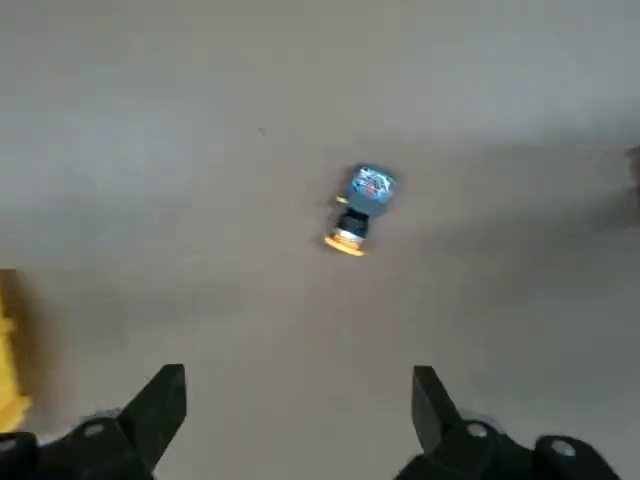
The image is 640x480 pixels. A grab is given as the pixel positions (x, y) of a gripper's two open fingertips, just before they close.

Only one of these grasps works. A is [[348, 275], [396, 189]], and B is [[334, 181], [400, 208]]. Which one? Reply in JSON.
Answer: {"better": "B", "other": "slips"}

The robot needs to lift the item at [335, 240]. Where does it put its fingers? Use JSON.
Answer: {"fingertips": [[335, 252], [385, 165]]}

